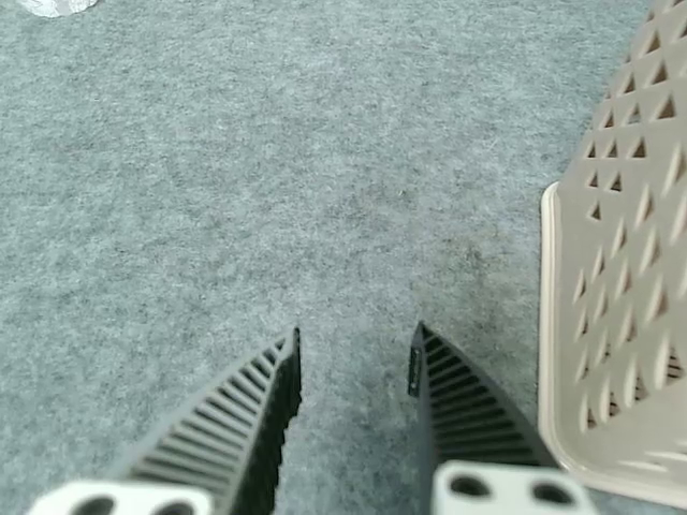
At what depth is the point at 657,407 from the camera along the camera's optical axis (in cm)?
10.6

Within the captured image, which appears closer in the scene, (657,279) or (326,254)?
(657,279)

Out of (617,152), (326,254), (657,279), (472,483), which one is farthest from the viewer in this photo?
(326,254)

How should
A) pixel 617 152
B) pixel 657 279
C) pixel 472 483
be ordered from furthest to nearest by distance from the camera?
pixel 617 152, pixel 657 279, pixel 472 483

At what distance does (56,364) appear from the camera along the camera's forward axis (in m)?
0.169

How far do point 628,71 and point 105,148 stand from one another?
0.201 meters

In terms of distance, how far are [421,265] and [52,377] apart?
0.458ft

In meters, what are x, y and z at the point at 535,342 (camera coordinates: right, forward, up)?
(0.076, 0.185, -0.034)

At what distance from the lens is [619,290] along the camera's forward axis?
0.433 ft

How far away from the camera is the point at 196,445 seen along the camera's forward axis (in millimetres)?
87

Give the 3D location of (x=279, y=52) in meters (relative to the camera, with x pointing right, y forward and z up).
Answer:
(-0.027, 0.251, 0.102)

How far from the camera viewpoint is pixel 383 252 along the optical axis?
0.198 meters

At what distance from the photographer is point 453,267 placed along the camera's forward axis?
0.197 m

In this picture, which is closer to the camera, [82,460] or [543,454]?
[543,454]

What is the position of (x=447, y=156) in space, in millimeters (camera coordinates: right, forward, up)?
(53, 224, 44)

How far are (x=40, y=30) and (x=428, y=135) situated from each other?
0.668 ft

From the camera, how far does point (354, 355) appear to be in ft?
0.581

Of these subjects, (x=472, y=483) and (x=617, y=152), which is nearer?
(x=472, y=483)

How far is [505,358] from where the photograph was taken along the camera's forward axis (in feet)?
0.592

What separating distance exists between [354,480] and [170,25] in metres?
0.234

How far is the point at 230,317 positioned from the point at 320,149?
0.088 m

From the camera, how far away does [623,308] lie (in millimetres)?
129

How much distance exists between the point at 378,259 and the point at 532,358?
0.068m
